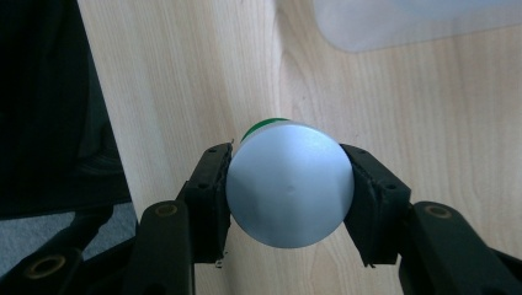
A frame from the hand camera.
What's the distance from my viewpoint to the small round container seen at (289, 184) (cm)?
about 8.2cm
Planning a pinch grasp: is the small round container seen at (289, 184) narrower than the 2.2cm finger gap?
no
